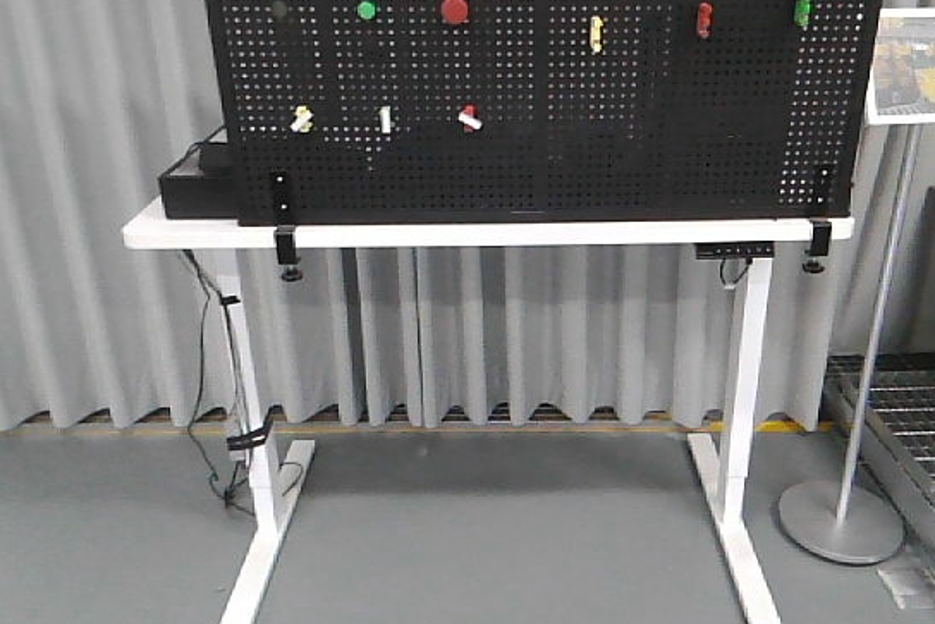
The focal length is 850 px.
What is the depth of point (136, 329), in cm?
231.2
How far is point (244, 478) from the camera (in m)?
2.152
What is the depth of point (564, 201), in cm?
138.1
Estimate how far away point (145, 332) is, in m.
2.332
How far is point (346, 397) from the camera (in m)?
2.326
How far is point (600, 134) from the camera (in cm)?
133.2
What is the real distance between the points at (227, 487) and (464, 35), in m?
1.399
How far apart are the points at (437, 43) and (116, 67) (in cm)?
110.0
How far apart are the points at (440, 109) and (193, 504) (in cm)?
132.3
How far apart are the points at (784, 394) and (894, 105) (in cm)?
101.3
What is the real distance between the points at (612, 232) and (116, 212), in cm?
145.6
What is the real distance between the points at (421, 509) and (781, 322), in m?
1.073
